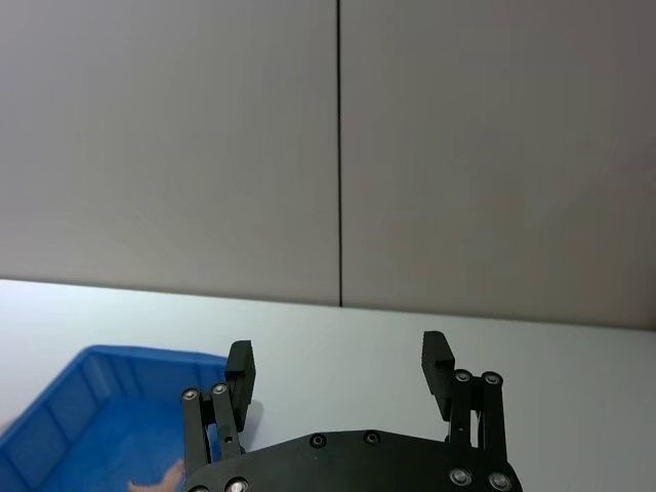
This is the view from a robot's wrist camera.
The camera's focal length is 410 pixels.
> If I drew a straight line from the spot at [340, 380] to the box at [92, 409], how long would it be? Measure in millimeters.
266 millimetres
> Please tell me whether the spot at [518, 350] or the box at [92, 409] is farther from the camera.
the spot at [518, 350]
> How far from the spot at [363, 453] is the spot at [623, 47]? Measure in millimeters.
452 millimetres
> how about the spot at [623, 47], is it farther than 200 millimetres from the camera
yes
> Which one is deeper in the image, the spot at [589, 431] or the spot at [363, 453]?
the spot at [589, 431]
